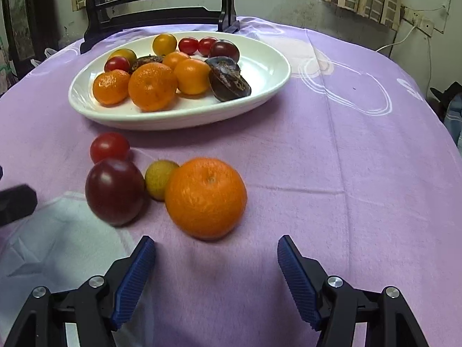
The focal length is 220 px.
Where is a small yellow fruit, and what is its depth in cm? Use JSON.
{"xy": [158, 173], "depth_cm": 13.1}
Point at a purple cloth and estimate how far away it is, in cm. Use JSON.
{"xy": [346, 163], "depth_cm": 16.0}
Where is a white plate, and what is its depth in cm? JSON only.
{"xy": [265, 69], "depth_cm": 23.6}
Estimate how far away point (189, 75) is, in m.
0.181
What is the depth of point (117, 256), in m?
0.117
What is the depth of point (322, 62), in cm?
27.2
